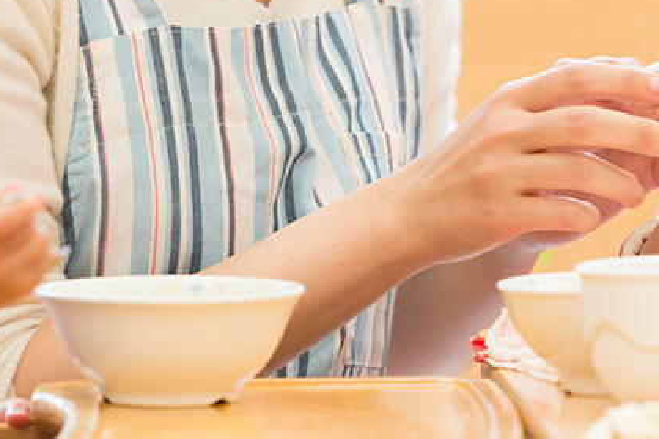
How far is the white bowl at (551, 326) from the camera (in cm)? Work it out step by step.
Opposite edges: (547, 272), (574, 394)
Physical size ≈ 5.5 cm
Apparent size = √((574 − 547)² + (394 − 272)²) = 125 px
Focal length ≈ 3660 px
Depth = focal length × physical size / apparent size = 3660 × 5.5 / 125 = 161.0 cm
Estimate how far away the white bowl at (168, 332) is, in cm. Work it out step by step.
Opposite edges: (35, 294), (303, 294)
Physical size ≈ 11.6 cm
Apparent size = 303 − 35 = 268 px
Depth = focal length × physical size / apparent size = 3660 × 11.6 / 268 = 158.4 cm
